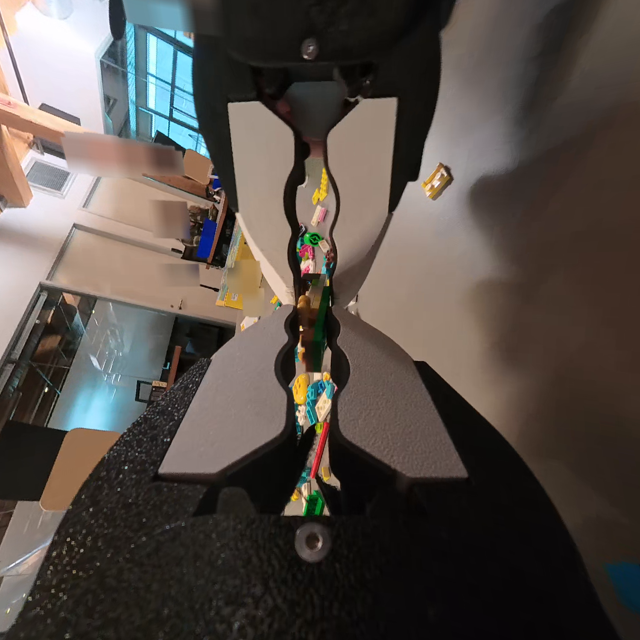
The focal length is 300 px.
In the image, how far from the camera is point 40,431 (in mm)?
1258

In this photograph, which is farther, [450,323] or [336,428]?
[450,323]

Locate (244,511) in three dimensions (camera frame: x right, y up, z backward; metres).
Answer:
(-0.014, -0.036, -0.055)

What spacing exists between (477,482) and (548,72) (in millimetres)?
185

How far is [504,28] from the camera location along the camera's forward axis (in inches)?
7.12

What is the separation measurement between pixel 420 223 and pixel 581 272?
0.350 feet

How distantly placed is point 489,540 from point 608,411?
77 mm

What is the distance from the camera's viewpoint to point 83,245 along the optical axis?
153.24 inches

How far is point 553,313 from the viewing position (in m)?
0.12

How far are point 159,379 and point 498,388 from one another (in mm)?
4146

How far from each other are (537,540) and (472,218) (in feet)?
0.50

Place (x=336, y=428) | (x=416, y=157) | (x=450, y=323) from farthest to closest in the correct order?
(x=450, y=323) > (x=416, y=157) > (x=336, y=428)

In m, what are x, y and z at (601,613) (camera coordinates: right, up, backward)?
(0.042, -0.045, -0.046)

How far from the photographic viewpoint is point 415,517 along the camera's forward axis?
61 mm

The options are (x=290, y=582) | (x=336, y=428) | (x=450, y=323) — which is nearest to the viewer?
(x=290, y=582)

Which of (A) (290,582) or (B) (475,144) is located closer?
(A) (290,582)

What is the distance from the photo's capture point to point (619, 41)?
0.12 meters

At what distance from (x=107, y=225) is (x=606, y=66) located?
203.85 inches

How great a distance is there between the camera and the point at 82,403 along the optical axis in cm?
318.5

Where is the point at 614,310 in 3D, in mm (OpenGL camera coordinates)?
(97, 3, -104)

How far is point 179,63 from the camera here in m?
4.81

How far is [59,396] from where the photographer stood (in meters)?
3.13

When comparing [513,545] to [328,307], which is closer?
[513,545]
